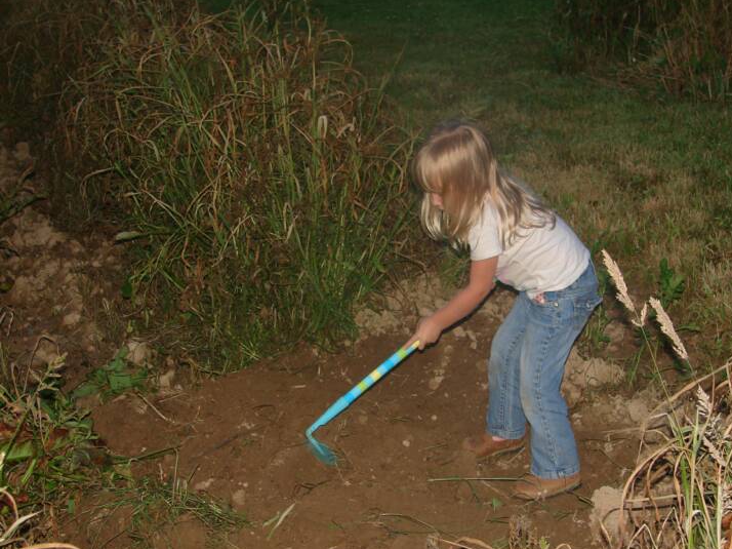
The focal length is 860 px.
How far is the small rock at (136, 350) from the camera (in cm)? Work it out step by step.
Endpoints: (138, 338), (138, 365)
True size: about 11.2 cm
Size in pixels = 365 - 338 = 27 px
Depth = focal length * true size / size in pixels = 860 * 11.2 / 27 = 356.7 cm
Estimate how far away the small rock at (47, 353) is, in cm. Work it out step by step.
Endpoints: (34, 353), (59, 353)
True size: about 10.7 cm
Size in pixels = 59 - 34 = 25 px
Depth = focal length * true size / size in pixels = 860 * 10.7 / 25 = 368.1 cm
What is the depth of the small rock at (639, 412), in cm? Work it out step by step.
Endpoints: (638, 398), (638, 423)
True size: about 9.4 cm
Size in pixels = 423 - 398 = 25 px
Depth = focal length * true size / size in pixels = 860 * 9.4 / 25 = 323.4 cm
